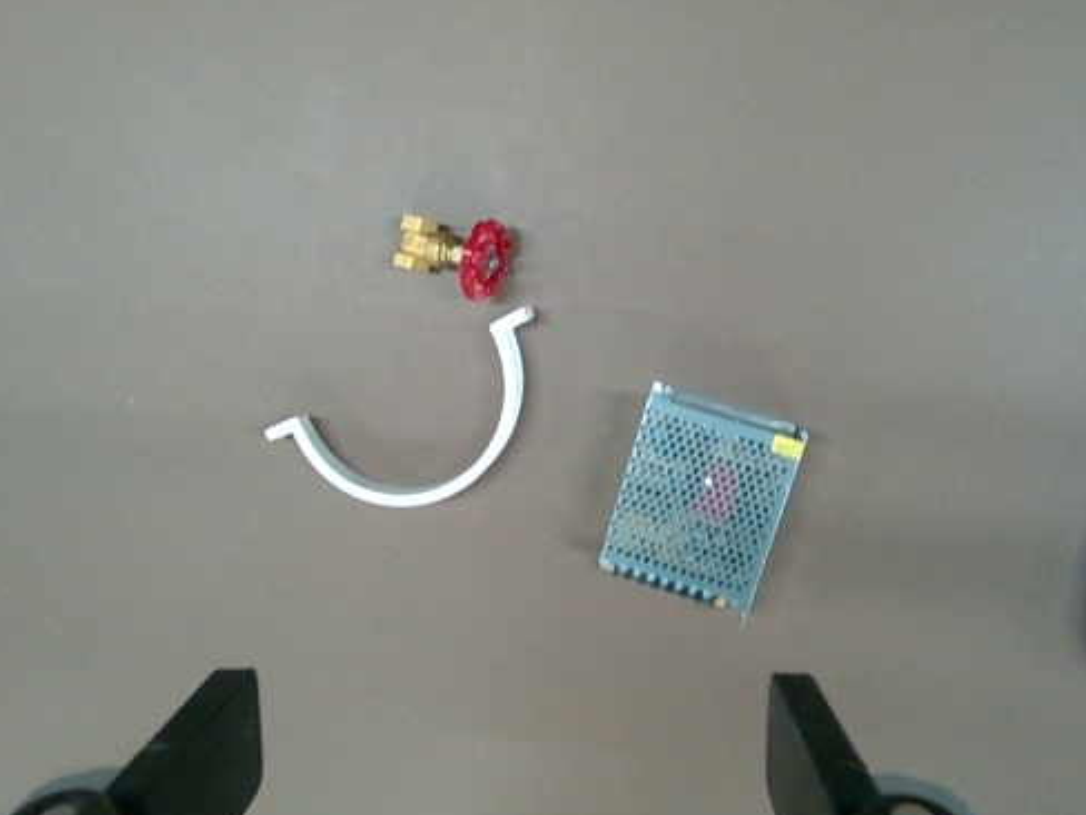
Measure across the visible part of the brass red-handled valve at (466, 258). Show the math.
Real size ≈ 7.6 cm
Edge pixels: (395, 254), (510, 261)
Size in pixels = √((510 − 395)² + (261 − 254)²) = 115 px
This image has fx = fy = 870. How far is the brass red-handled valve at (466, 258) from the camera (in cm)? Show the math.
Distance = focal length × real size / size in pixels = 870 × 7.6 / 115 = 57.5 cm
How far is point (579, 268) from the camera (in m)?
0.566
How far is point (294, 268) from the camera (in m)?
0.589
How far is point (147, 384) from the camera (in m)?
0.613
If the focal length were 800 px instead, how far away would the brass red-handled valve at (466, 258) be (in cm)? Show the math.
Distance = focal length × real size / size in pixels = 800 × 7.6 / 115 = 52.9 cm
